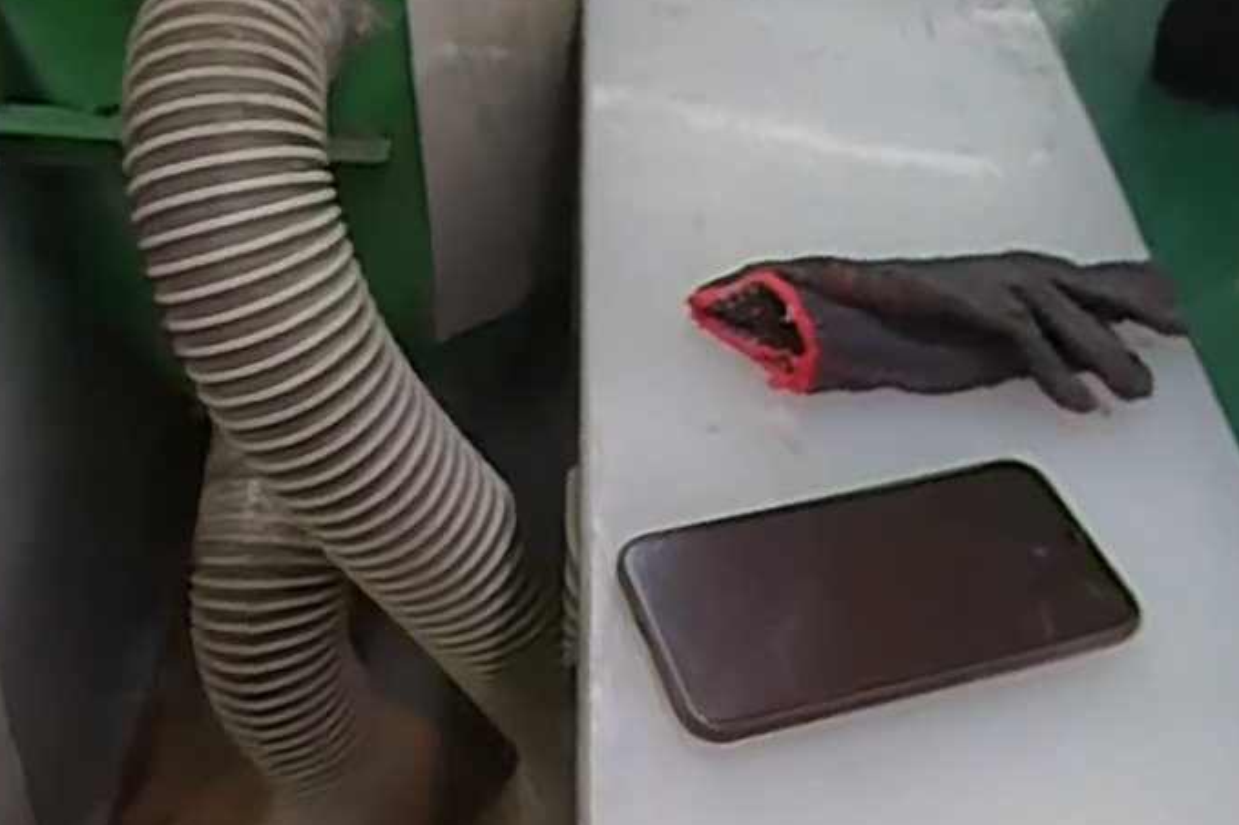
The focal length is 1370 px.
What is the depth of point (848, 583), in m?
0.443
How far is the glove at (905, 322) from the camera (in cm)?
53.0
